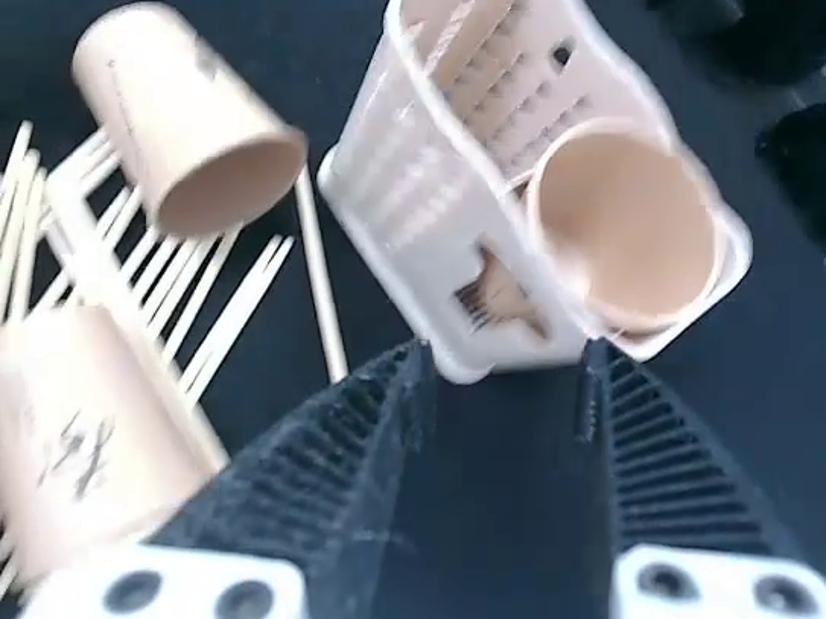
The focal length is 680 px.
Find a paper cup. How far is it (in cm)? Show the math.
Position in the image: (210, 155)
Edges: (126, 173), (229, 68)
Apparent span = sqrt((229 - 126)^2 + (173 - 68)^2) = 147 px
Real span: about 6.2 cm
Depth = focal length * real span / apparent span = 680 * 6.2 / 147 = 28.7 cm
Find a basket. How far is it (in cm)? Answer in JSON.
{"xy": [492, 60], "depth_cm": 32.1}
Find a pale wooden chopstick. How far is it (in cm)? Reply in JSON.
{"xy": [259, 288], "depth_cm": 33.4}
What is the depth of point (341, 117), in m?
0.37
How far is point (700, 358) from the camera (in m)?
0.42
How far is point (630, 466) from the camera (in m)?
0.10
